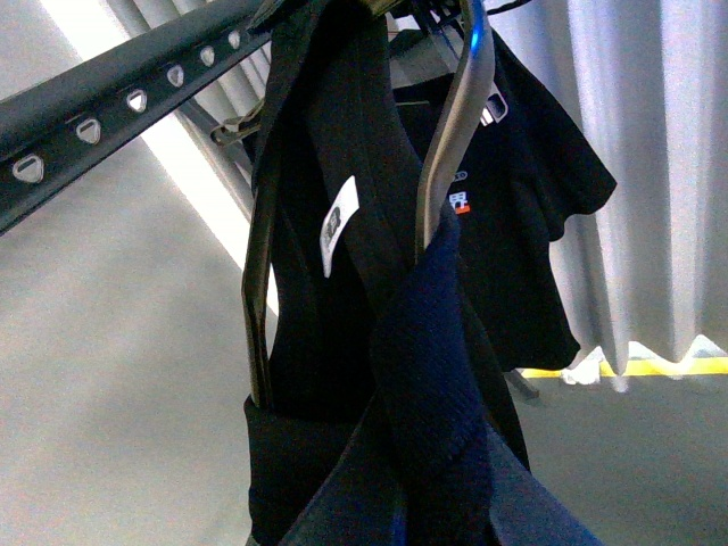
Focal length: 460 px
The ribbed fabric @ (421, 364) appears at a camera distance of 6.8 centimetres.
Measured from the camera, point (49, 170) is 28.7 centimetres away.
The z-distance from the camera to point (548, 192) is 79.3 centimetres.
